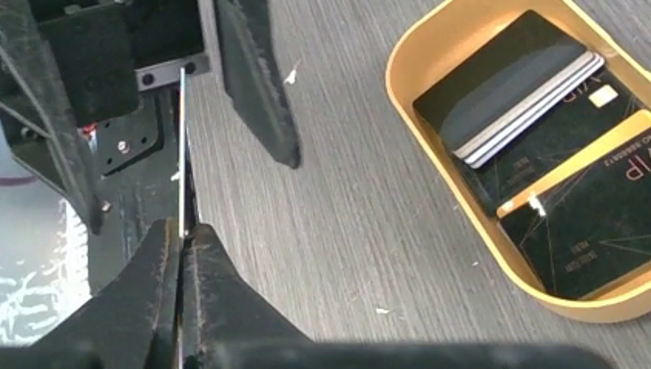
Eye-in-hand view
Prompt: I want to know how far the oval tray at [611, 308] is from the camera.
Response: 31.6 centimeters, roughly.

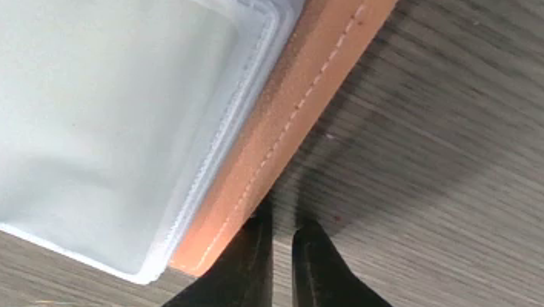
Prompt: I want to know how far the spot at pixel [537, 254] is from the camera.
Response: 14.0 centimeters, roughly.

